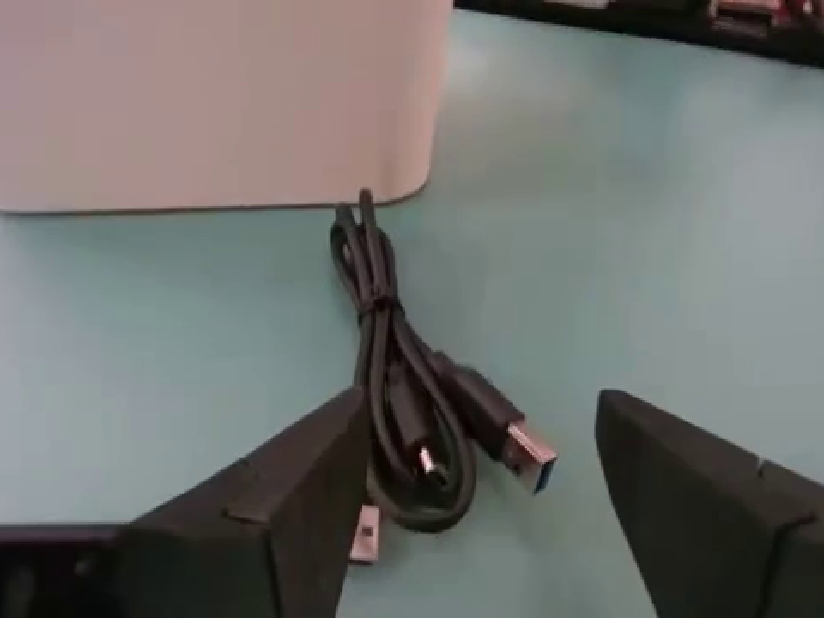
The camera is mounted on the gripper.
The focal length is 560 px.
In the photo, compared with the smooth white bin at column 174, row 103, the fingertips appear lower.
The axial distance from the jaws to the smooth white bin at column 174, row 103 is 96 millimetres.
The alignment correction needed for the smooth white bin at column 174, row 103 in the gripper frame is 96 millimetres to the left and 58 millimetres up.
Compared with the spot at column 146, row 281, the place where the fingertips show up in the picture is lower.
